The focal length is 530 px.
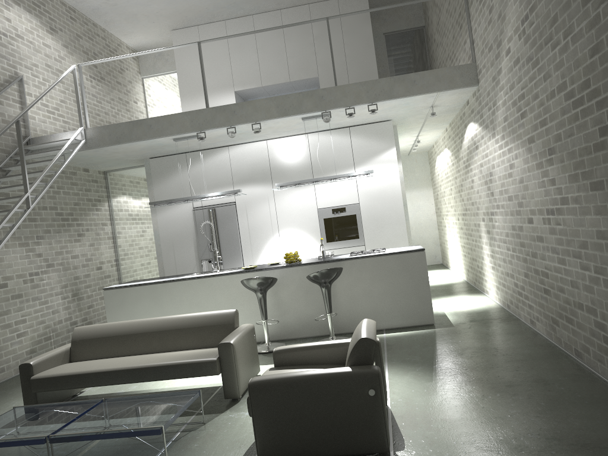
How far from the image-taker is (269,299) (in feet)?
22.8

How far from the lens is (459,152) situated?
908cm

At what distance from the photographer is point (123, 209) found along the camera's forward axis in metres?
9.93

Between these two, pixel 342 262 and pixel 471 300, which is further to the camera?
pixel 471 300

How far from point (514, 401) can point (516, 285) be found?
111 inches

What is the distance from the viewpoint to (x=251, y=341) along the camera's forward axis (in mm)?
5200

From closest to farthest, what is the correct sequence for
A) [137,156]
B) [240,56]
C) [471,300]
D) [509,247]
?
[509,247] < [471,300] < [137,156] < [240,56]

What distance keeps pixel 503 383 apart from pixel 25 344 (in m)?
6.20

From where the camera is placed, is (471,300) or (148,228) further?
(148,228)

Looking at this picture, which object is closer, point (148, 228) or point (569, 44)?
point (569, 44)

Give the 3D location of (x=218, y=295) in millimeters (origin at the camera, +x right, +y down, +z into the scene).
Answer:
(-1142, 903, 7058)

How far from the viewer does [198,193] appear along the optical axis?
9.04 m

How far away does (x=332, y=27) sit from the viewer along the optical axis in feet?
35.4

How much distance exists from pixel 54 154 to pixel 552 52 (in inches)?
252

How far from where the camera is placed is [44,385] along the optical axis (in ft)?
15.8

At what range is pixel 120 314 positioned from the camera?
286 inches

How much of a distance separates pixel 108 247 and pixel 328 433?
759 centimetres

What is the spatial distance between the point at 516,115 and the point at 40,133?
6853 mm

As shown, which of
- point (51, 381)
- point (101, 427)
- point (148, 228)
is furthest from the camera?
point (148, 228)

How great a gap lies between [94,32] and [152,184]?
3.59 metres

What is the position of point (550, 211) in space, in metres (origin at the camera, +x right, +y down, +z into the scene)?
(2.22, -0.15, 4.75)

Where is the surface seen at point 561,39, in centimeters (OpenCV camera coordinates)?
(194, -142, 396)

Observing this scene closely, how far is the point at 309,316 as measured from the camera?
6.89 metres
